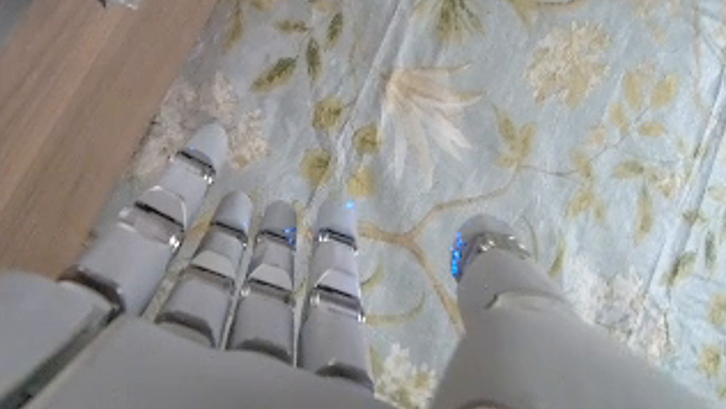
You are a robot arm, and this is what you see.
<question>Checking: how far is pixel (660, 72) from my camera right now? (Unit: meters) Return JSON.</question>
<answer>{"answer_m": 0.562}</answer>
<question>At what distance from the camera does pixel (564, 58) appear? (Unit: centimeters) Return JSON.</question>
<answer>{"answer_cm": 54.3}</answer>
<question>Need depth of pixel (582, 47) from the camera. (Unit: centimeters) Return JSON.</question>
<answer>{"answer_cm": 54.8}</answer>
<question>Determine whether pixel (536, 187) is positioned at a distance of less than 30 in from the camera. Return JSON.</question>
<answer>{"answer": true}</answer>
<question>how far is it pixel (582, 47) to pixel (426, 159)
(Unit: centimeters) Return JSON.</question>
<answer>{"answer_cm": 19.1}</answer>
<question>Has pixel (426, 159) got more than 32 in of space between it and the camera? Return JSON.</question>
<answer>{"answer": false}</answer>
